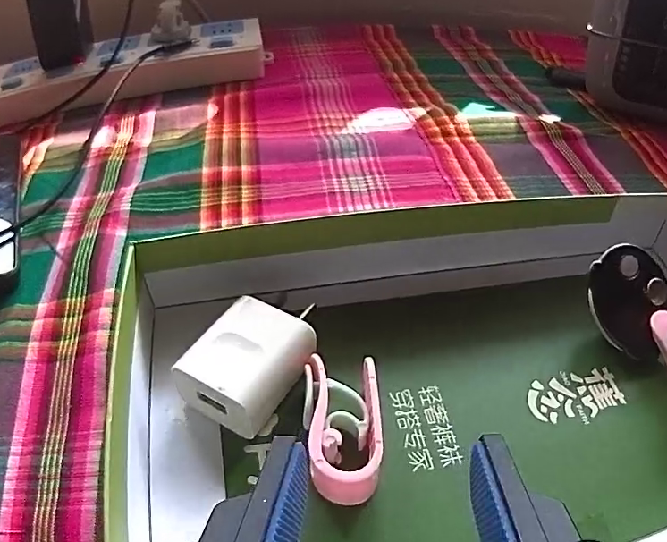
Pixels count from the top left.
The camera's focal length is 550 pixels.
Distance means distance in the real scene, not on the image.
The distance of point 542,507 from point 294,208 is about 20.0 centimetres.
The image puts point 278,352 at a depth of 17.3 centimetres.
From the viewpoint of this photo, point 256,57 is 36.9 centimetres away.
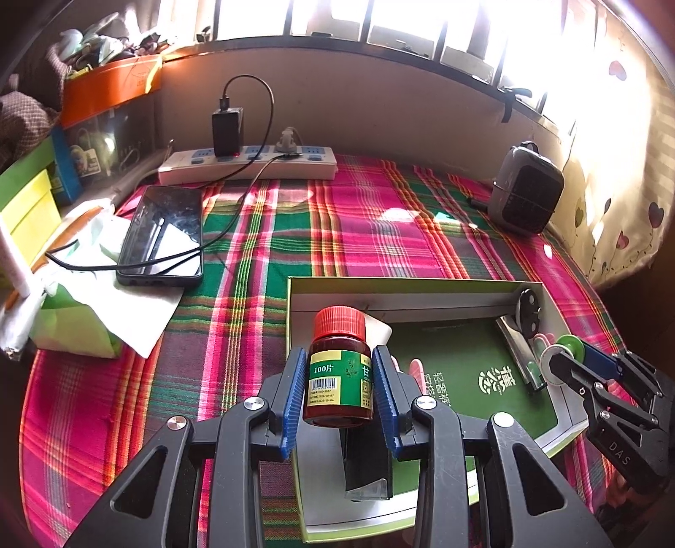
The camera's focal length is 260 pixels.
The distance of point 155,255 from point 485,113 is about 59.1 centimetres.
The image puts point 356,88 at a depth of 36.5 centimetres.
From the viewpoint of this photo, point 238,258 is 21.1 centimetres away.
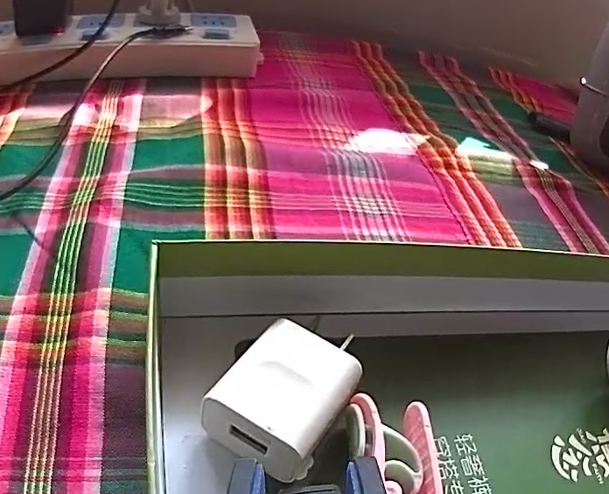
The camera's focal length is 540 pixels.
The distance of point 454,215 from point 22,312 is about 20.6 centimetres.
The image puts point 22,312 at a depth of 17.5 centimetres.
From the viewpoint of this photo, point 454,215 is 27.1 centimetres away.
